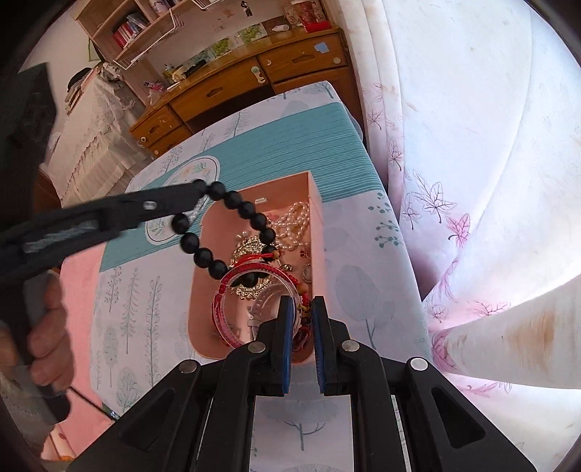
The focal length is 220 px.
Check whether the distance from the camera to point (322, 110) exceeds 34 inches.
Answer: no
Point (109, 248) and point (432, 201): distance, in inches?
Answer: 30.8 inches
Looking at this photo, what's the depth of point (324, 325), in inches?
Answer: 3.5 inches
Point (349, 203) is how far from the camera, in inches?
Answer: 10.0 inches
Who's closer to the camera, point (109, 248) or point (283, 316)?
Answer: point (283, 316)
Which is closer to the camera if you compare point (218, 373) and point (432, 201)?
Answer: point (218, 373)
